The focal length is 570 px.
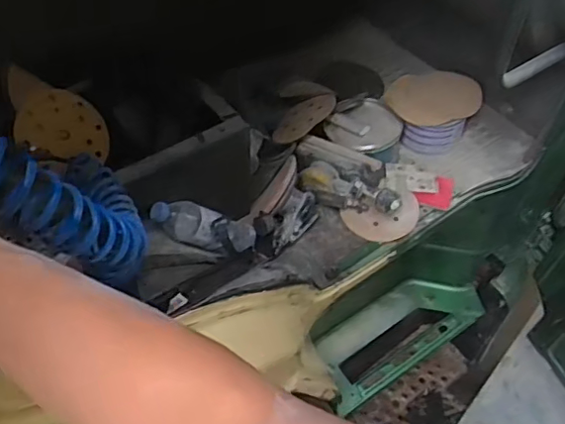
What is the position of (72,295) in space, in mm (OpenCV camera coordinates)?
(-113, 45, 309)

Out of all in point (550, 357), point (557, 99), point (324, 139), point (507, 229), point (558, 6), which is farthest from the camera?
point (550, 357)

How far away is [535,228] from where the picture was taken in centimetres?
123.1

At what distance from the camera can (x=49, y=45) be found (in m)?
1.023

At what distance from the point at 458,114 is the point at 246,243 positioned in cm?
45.8

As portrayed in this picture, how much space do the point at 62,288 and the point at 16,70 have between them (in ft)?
2.144

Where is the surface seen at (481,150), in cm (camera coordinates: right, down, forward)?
(39.1, -12.1, 112.8)

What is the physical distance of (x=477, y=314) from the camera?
1427 millimetres

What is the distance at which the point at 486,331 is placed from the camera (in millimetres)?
1562

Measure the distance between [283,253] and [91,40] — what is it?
51.5 cm

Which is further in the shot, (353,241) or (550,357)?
(550,357)

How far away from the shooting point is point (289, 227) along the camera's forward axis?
3.265ft

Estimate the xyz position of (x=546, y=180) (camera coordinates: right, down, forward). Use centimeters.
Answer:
(50.2, -5.9, 109.2)

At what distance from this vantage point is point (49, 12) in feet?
3.314

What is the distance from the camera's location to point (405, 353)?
4.649 ft

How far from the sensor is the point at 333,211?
105.8 cm

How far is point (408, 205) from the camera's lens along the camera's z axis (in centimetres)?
104.6

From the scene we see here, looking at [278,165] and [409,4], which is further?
[409,4]

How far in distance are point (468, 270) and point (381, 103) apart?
0.501 meters

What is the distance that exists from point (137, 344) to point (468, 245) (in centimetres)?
110.5

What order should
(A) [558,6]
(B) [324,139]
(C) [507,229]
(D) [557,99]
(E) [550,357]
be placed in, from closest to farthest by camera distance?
(A) [558,6], (D) [557,99], (B) [324,139], (C) [507,229], (E) [550,357]

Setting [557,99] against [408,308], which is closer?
[557,99]

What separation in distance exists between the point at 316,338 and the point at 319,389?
258mm
